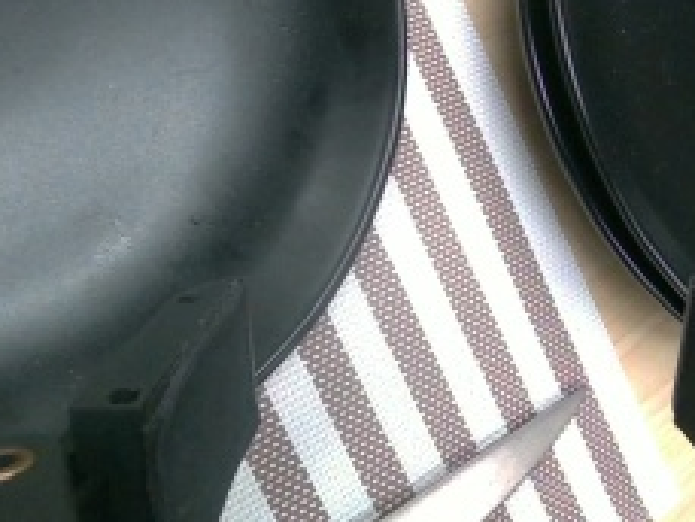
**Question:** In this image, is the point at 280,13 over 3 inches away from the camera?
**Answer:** Yep.

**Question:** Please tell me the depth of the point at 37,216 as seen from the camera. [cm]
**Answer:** 13.8 centimeters.

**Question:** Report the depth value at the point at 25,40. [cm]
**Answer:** 14.3 centimeters.

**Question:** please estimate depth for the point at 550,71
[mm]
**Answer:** 171 millimeters.

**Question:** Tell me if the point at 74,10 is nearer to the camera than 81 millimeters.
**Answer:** Nope.

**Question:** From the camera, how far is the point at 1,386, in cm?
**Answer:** 12.7 centimeters.

